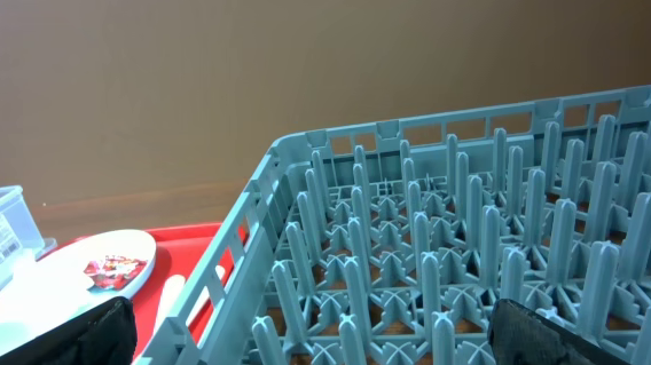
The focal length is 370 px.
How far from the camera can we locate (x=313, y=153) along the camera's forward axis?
47.2 cm

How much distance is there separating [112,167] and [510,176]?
63.8cm

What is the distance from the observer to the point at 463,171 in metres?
0.416

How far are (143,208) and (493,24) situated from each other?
60.9 centimetres

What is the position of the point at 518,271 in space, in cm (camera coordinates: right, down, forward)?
(13.5, 6.3, 26.5)

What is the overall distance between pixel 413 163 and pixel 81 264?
0.434 m

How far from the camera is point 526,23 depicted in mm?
524

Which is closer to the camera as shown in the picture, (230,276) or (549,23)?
(230,276)

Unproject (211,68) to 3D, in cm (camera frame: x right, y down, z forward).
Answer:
(-17.8, -17.9, 57.3)

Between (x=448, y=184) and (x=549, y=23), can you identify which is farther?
(x=549, y=23)

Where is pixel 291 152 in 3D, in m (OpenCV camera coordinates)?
(-0.045, -0.040, 0.493)

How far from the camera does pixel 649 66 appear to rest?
1.777 ft

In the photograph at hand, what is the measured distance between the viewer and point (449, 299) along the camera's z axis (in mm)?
319

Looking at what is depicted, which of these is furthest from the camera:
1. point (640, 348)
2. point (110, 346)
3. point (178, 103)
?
point (178, 103)

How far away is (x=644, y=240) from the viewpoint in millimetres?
297

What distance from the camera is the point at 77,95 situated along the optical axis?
604 millimetres

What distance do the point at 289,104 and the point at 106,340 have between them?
53.6 centimetres

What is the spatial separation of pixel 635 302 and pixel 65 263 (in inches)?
23.58

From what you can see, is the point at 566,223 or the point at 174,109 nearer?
the point at 566,223

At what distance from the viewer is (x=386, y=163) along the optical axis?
495 millimetres

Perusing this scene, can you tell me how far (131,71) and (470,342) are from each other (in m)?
0.597

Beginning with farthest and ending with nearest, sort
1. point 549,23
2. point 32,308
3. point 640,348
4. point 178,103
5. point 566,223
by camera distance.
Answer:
point 178,103
point 549,23
point 32,308
point 566,223
point 640,348

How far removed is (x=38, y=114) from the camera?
0.622m
